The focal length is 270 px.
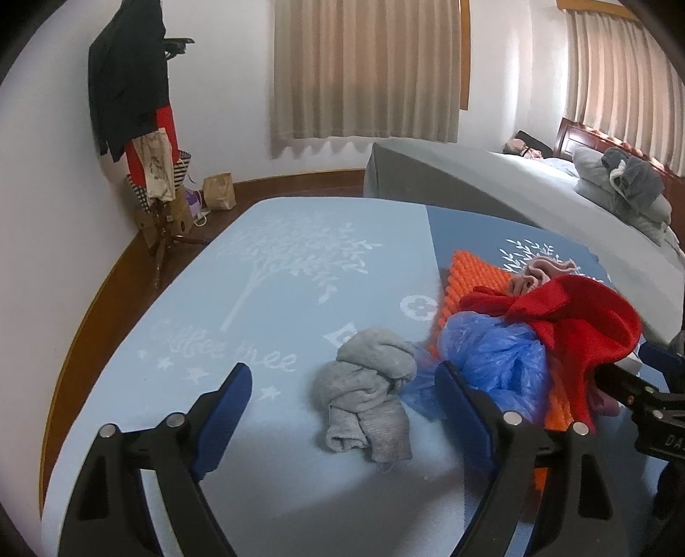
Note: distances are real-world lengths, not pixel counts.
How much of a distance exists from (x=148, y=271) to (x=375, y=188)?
55.19 inches

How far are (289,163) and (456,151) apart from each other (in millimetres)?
1202

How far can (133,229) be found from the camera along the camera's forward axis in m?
1.151

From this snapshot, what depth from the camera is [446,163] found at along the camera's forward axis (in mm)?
1009

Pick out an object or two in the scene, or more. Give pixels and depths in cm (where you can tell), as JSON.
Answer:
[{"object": "coat rack", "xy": [139, 104]}, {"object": "paper bag", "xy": [219, 192], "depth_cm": 167.9}]

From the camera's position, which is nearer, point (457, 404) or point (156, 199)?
point (457, 404)

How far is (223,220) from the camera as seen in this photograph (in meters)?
1.641

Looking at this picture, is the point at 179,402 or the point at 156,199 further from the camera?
the point at 156,199

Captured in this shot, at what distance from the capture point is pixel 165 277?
1.121 m

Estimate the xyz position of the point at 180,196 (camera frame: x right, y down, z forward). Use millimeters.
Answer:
(-986, -512, 1356)

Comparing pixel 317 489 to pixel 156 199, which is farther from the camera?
pixel 156 199

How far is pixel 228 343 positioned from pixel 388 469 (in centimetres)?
13.9

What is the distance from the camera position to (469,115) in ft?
6.435

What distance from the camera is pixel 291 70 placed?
138.7 cm

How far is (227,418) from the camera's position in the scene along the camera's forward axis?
3.20 inches

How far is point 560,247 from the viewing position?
1.051ft

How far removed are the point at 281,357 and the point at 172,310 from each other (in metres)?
0.120

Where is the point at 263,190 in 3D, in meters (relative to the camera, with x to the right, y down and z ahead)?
(-0.597, -0.672, 1.898)
